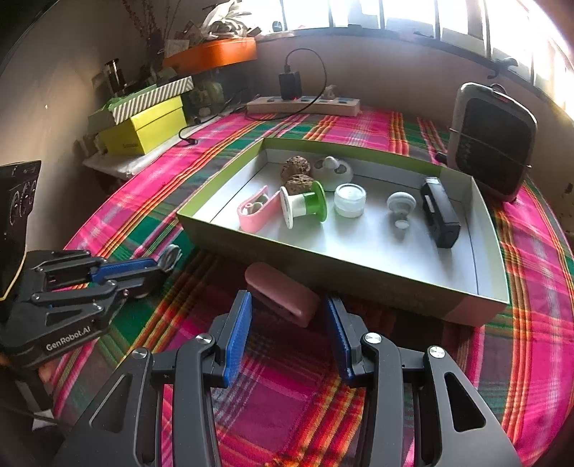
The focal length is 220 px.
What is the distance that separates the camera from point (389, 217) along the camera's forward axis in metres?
0.177

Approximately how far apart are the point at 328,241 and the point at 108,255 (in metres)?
0.233

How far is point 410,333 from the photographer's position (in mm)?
113

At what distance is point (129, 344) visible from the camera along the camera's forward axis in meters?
0.123

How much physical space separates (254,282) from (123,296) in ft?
0.311

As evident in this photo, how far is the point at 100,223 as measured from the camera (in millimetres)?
238

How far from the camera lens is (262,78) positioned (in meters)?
0.534

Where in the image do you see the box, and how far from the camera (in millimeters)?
(341, 266), 115 millimeters

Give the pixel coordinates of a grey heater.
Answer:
[492,140]

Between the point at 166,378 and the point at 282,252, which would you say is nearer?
the point at 166,378

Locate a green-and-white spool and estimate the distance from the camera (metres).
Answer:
(305, 205), 0.166 metres

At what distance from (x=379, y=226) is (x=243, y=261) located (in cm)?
11.3

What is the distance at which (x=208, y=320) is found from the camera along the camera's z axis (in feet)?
0.444

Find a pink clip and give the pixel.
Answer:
[255,212]

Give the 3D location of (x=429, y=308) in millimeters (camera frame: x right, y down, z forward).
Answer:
(87, 40, 108)

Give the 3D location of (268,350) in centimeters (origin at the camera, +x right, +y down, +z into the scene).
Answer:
(-1.0, 6.5, 11.9)

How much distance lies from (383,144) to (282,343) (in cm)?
29.8

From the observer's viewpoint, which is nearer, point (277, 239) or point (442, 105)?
point (277, 239)

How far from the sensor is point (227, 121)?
1.416ft

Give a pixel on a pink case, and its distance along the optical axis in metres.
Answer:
(283, 295), 0.120 metres

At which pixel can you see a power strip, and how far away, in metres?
(303, 104), 0.399 metres

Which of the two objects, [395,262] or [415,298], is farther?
[395,262]

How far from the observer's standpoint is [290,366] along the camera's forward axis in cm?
11.2
